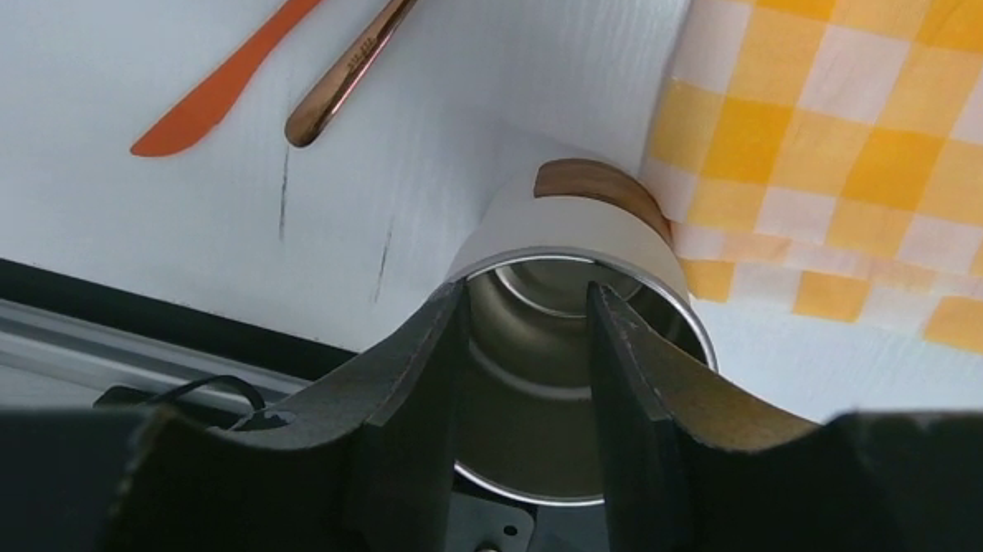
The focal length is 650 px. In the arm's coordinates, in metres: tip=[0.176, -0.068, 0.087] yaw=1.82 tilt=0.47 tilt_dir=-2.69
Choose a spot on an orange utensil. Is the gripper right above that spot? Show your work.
Orange utensil: at (207, 103)
Going straight down, the gripper lands at: (546, 200)
Gap right in the picture: about -0.121 m
Gap up in the picture: about 0.023 m
Picture right, in the arm's axes = (cos(yaw), sin(yaw)) = (cos(1.82), sin(1.82)) = (-0.247, 0.969)
Picture up, in the arm's axes = (-sin(yaw), cos(yaw)) = (-0.969, -0.247)
Move = gap right * picture right + gap up * picture up = -0.121 * (-0.247, 0.969) + 0.023 * (-0.969, -0.247) = (0.008, -0.123) m
Target = tip + move = (0.176, -0.068) + (0.008, -0.123) = (0.184, -0.191) m
Distance to move = sqrt(0.008^2 + (-0.123)^2) = 0.123 m
Lined up (within 0.02 m)? 0.123 >= 0.02, so no
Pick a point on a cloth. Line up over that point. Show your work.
Cloth: at (850, 167)
Going straight down, the gripper lands at: (546, 200)
Gap right in the picture: about 0.095 m
Gap up in the picture: about 0.007 m
Picture right, in the arm's axes = (cos(yaw), sin(yaw)) = (cos(1.82), sin(1.82)) = (-0.247, 0.969)
Picture up, in the arm's axes = (-sin(yaw), cos(yaw)) = (-0.969, -0.247)
Move = gap right * picture right + gap up * picture up = 0.095 * (-0.247, 0.969) + 0.007 * (-0.969, -0.247) = (-0.030, 0.090) m
Target = tip + move = (0.176, -0.068) + (-0.030, 0.090) = (0.146, 0.022) m
Distance to move = sqrt((-0.030)^2 + 0.090^2) = 0.095 m
Already lined up (within 0.02 m)? 0.095 >= 0.02, so no
